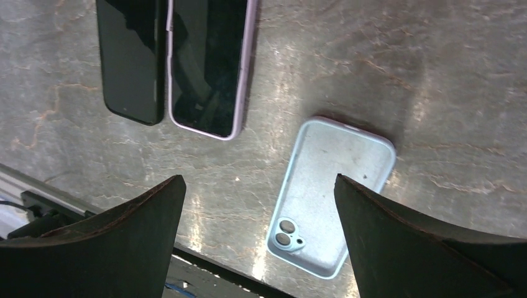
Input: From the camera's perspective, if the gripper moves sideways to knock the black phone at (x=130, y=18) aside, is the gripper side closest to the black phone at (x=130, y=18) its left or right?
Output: left
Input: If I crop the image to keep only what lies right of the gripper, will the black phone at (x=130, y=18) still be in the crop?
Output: no
